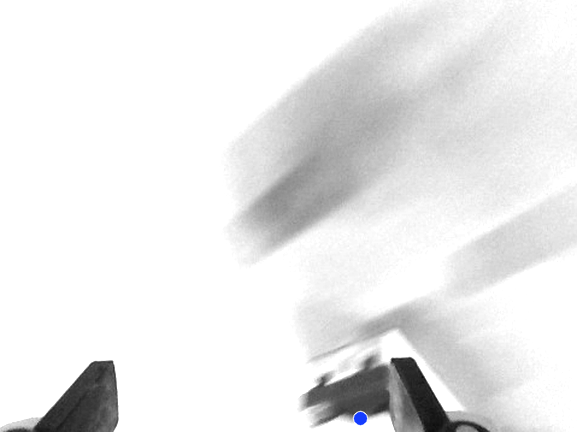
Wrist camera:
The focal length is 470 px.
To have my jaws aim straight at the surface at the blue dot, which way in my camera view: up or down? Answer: down
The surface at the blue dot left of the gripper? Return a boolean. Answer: false
